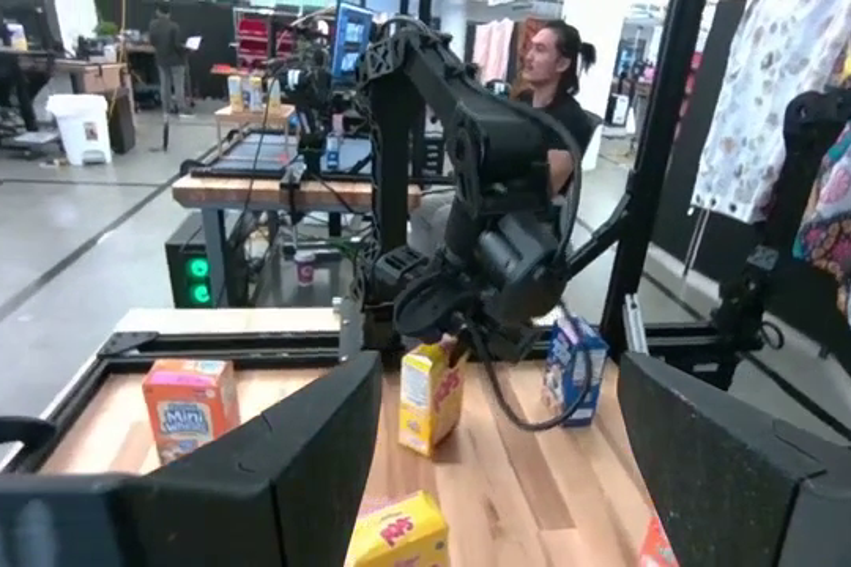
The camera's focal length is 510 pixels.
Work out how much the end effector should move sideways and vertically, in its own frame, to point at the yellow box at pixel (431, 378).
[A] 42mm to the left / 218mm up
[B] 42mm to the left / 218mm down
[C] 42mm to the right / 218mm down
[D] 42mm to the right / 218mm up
[B] 42mm to the left / 218mm down
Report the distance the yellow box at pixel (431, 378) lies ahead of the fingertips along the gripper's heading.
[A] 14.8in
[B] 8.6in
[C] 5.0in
[A] 14.8in
